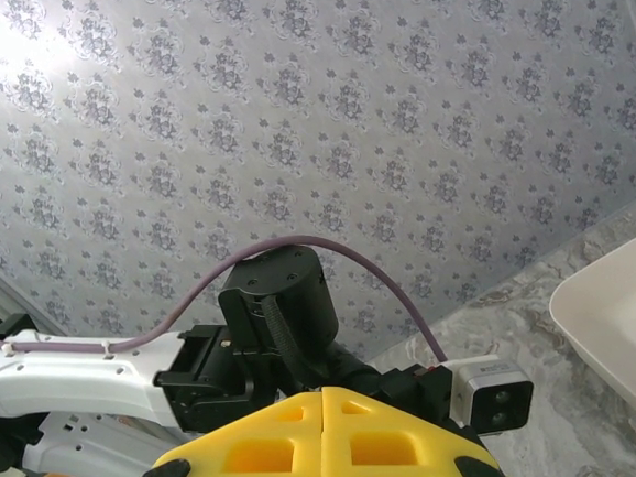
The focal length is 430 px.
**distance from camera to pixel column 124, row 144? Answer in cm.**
approximately 61 cm

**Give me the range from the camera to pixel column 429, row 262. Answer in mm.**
approximately 719 mm

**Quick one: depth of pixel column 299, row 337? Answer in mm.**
approximately 267 mm

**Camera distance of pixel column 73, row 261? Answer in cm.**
approximately 67 cm

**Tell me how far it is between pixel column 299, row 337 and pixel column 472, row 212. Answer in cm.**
approximately 51 cm

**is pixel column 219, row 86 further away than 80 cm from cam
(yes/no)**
no

